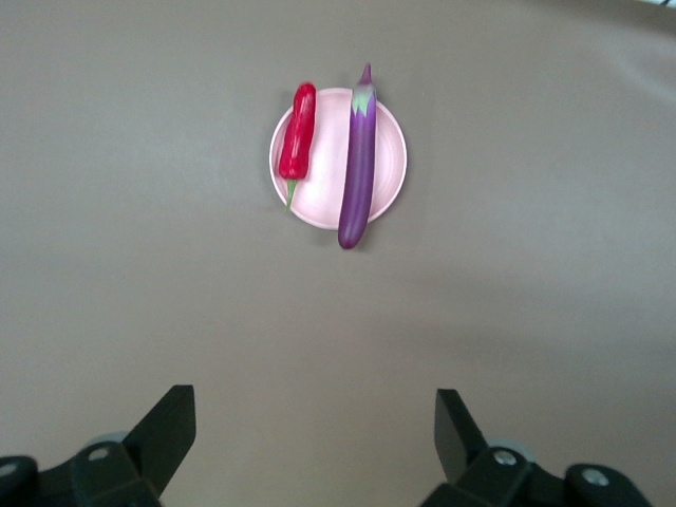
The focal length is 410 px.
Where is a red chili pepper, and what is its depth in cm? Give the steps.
Location: (294, 163)
Edges: (284, 143), (310, 148)
Size in pixels = √((310 - 284)² + (148 - 143)²) = 26 px
Real size ≈ 3.7 cm
Distance = focal length × real size / size in pixels = 410 × 3.7 / 26 = 58.3 cm
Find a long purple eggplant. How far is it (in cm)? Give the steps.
Location: (357, 194)
Edges: (351, 247), (370, 66)
Size in pixels = √((370 - 351)² + (247 - 66)²) = 182 px
Real size ≈ 25.8 cm
Distance = focal length × real size / size in pixels = 410 × 25.8 / 182 = 58.1 cm
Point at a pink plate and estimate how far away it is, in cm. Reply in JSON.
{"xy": [318, 198], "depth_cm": 61.5}
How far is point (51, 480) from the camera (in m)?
0.101
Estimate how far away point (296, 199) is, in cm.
60.9
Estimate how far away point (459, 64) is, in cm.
59.8
